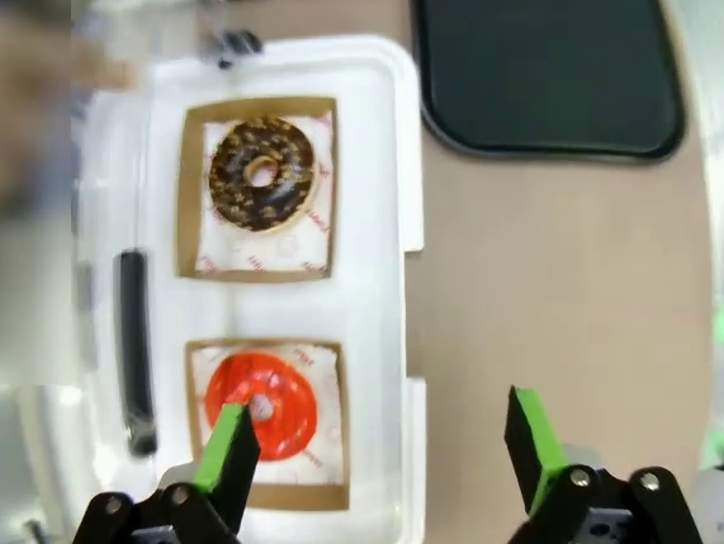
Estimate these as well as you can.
1. What is the depth value of the surface at (x=178, y=103)? Round it.
The z-distance from the camera to the surface at (x=178, y=103) is 0.38 meters.
2. how far is the surface at (x=582, y=359) from the surface at (x=577, y=321) in real life
Round it.
The distance of the surface at (x=577, y=321) from the surface at (x=582, y=359) is about 0.03 meters.
3. I'd like to know which is nearer the camera: the surface at (x=580, y=197) or the surface at (x=723, y=272).
Comparing how far the surface at (x=580, y=197) and the surface at (x=723, y=272) are from the camera, the nearer is the surface at (x=580, y=197).
4. Give me the depth of the surface at (x=444, y=401). Round it.
The surface at (x=444, y=401) appears at a camera distance of 0.37 meters.
5. I want to know how far the surface at (x=582, y=359) is from the camera. Round it.
From the lens, the surface at (x=582, y=359) is about 0.36 meters away.
6. How far is it from the surface at (x=580, y=197) over to the surface at (x=723, y=272)? Round it.
The surface at (x=723, y=272) lies at a distance from the surface at (x=580, y=197) of about 0.31 meters.
7. How far from the surface at (x=178, y=103) is the surface at (x=444, y=401)? Round it.
In the real scene, the surface at (x=444, y=401) and the surface at (x=178, y=103) are separated by 0.36 meters, point to point.
8. What is the distance between the camera and the surface at (x=709, y=387)? Round it.
The camera sees the surface at (x=709, y=387) at a depth of 0.35 meters.
